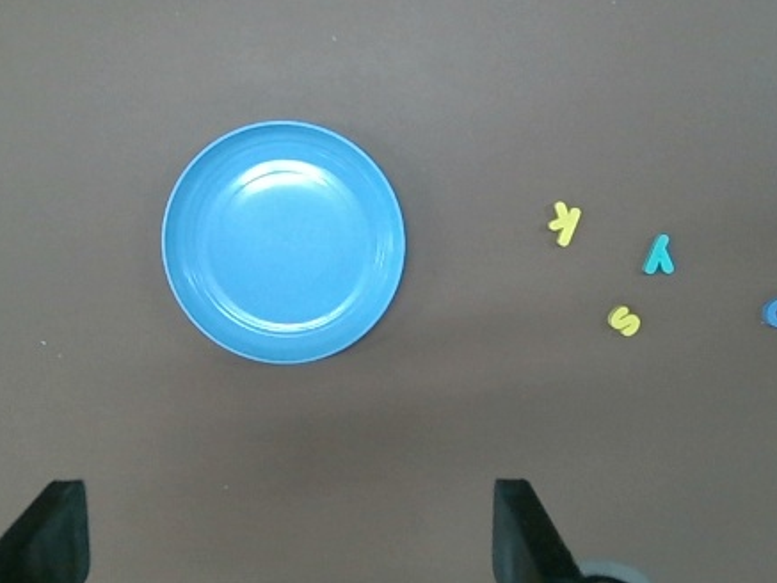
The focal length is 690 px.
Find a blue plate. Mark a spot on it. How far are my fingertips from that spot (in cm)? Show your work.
Where the fingertips would meet: pixel (292, 495), depth ≈ 16.4 cm
Blue plate: pixel (281, 244), depth ≈ 57.4 cm
Forward = object depth − fingertip depth = 57.4 − 16.4 = 41.0 cm
Right of the fingertips ≈ -3.5 cm
Down from the fingertips ≈ -5.5 cm
Straight-line distance = √(forward² + right² + down²) = √(41.0² + (-3.5)² + (-5.5)²) = 41.5 cm
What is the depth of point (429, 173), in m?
0.57
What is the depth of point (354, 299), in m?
0.57
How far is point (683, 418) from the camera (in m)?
0.58
